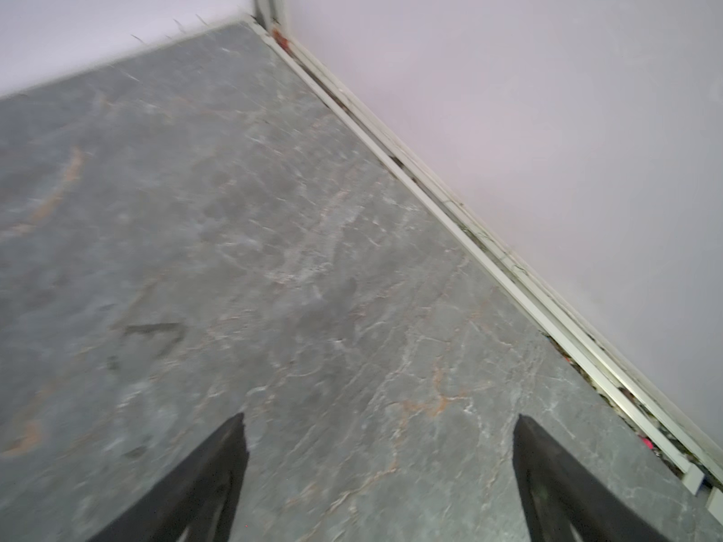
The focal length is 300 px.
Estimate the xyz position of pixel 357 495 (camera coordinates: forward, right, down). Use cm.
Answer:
(19.0, -0.2, 12.8)

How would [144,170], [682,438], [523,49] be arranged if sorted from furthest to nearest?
[144,170], [682,438], [523,49]

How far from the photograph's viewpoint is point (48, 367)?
0.703ft

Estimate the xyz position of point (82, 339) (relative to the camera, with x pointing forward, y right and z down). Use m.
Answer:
(0.222, -0.190, 0.043)

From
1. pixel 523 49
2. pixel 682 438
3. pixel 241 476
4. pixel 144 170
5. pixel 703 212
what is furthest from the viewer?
pixel 144 170

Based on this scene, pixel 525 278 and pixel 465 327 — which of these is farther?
pixel 525 278

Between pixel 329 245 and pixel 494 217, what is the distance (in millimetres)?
147

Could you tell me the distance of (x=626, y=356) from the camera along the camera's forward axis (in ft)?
0.745

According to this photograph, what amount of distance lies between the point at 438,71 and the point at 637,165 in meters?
0.156

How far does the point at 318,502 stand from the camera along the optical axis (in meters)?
0.188

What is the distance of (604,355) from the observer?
0.230 metres

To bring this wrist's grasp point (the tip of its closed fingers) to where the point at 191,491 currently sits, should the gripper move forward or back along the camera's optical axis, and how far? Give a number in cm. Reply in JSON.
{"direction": "back", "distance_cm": 1.8}

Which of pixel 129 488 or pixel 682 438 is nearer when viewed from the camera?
pixel 129 488

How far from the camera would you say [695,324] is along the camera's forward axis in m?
0.190

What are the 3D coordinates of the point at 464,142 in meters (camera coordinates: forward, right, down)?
(0.254, 0.090, -0.104)

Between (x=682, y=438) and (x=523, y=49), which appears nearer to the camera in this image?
(x=523, y=49)

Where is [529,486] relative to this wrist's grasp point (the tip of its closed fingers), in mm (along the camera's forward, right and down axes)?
(-16, 40, 6)

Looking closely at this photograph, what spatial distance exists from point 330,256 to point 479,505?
0.189 metres

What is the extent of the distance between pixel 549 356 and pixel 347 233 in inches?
7.25

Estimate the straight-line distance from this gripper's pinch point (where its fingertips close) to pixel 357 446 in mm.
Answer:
120

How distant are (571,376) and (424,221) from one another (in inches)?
6.35

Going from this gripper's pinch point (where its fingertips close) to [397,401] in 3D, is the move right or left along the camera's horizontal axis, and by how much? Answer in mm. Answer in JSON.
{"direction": "right", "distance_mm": 21}

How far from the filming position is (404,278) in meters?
0.248

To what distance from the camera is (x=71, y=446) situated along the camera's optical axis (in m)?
0.197

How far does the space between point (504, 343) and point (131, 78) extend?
43.7 cm

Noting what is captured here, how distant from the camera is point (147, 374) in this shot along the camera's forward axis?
214 millimetres

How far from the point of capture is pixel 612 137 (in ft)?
0.572
